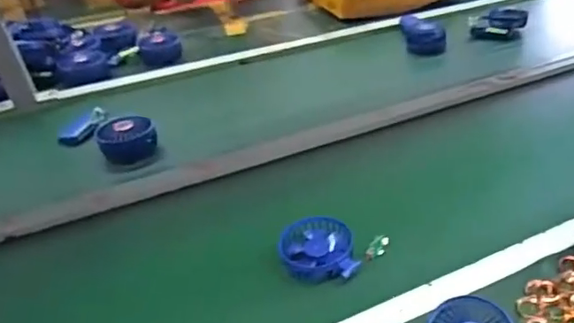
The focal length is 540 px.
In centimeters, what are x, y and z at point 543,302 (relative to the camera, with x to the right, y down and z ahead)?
(27.1, 14.9, 53.0)

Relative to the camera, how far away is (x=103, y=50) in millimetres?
1247

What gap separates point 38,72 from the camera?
116.7cm

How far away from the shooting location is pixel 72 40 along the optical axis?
1265mm

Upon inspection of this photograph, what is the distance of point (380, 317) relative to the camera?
56.8cm

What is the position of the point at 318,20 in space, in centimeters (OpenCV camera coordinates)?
(8.9, -35.0, 139.1)

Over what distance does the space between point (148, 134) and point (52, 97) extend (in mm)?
301

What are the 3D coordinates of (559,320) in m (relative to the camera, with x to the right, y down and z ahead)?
(0.279, 0.164, 0.511)

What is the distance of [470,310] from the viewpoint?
527mm

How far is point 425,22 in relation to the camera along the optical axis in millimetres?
1180

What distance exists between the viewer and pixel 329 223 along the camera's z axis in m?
0.68

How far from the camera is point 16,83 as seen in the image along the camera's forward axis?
1074mm

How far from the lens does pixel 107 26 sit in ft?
4.34

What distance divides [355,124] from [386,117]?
0.06m

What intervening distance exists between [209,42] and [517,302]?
0.92 m
